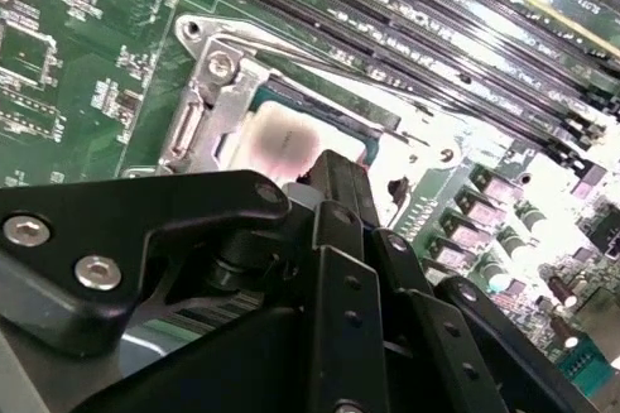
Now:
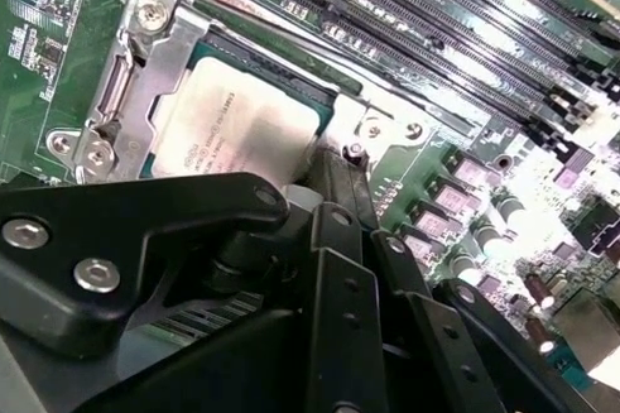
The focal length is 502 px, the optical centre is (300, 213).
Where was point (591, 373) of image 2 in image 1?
[613, 363]
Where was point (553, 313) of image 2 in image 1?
[575, 312]
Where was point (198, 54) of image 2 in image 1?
[260, 98]
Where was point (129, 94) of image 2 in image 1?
[199, 134]
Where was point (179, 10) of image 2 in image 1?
[244, 61]
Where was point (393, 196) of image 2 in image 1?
[429, 213]
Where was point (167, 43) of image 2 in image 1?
[232, 90]
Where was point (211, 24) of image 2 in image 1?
[271, 73]
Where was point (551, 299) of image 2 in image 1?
[573, 299]
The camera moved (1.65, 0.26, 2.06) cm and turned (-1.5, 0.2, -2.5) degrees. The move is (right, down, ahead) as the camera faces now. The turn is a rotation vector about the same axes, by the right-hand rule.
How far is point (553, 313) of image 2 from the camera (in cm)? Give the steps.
Same point in image 1: (575, 312)
Lens distortion: small
With the camera's turn undone = (575, 312) rotated by (1.5, -0.2, 2.5) degrees = (567, 310)
Shift in x = 567 - 553 = 14 px
Pixels from centre = 567 - 300 = 267 px
Depth = (focal length × move right - pixels from centre × move ahead) / shift = (502 × 1.65 - 267 × 2.06) / 14 = (828.3 - 550.02) / 14 = 278.28 / 14 = 19.9 cm
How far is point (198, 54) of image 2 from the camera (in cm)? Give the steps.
Same point in image 1: (260, 98)
Lens distortion: small
With the camera's turn undone = (260, 98) rotated by (1.5, -0.2, 2.5) degrees = (263, 82)
Shift in x = 263 - 198 = 65 px
Pixels from centre = 263 - 300 = -37 px
Depth = (focal length × move right - pixels from centre × move ahead) / shift = (502 × 1.65 - (-37) × 2.06) / 65 = (828.3 - (-76.22)) / 65 = 904.52 / 65 = 13.9 cm
